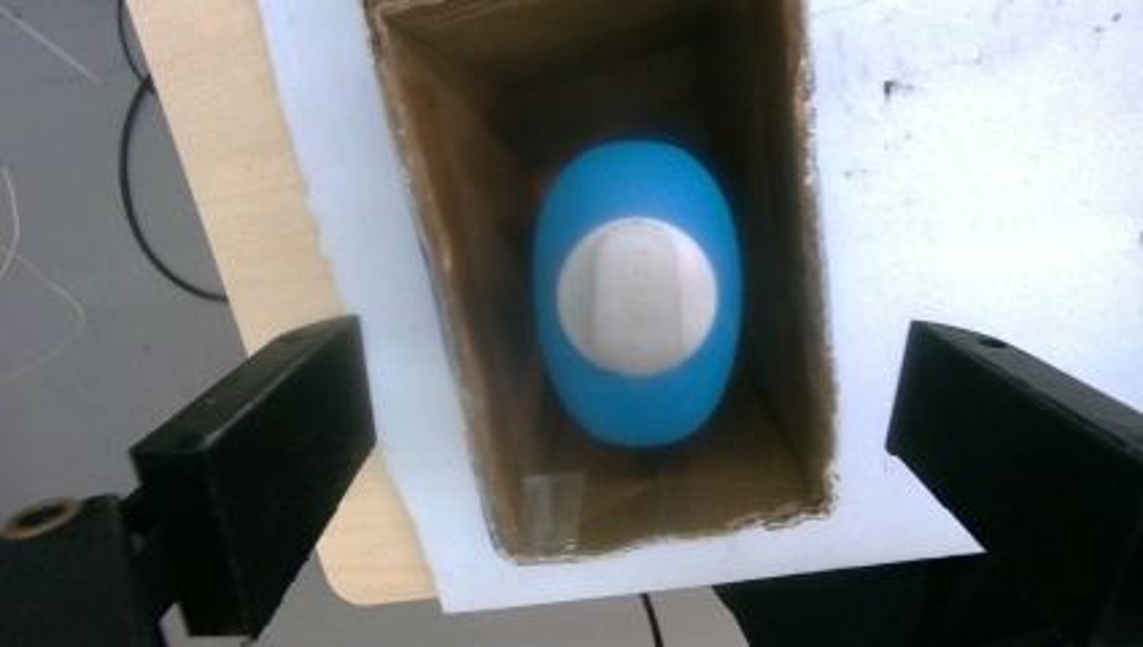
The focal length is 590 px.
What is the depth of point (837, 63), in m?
0.276
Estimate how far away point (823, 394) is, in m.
0.148
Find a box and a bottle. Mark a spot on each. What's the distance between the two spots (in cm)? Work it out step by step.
Box: pixel (793, 203), depth ≈ 14.4 cm
Bottle: pixel (640, 308), depth ≈ 11.8 cm
Difference across the image ≈ 4.9 cm
Depth difference = 14.4 - 11.8 = 2.6 cm
Distance = √(difference across the image² + depth difference²) = √(4.9² + 2.6²) = 5.5 cm
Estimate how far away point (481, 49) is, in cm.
18.7
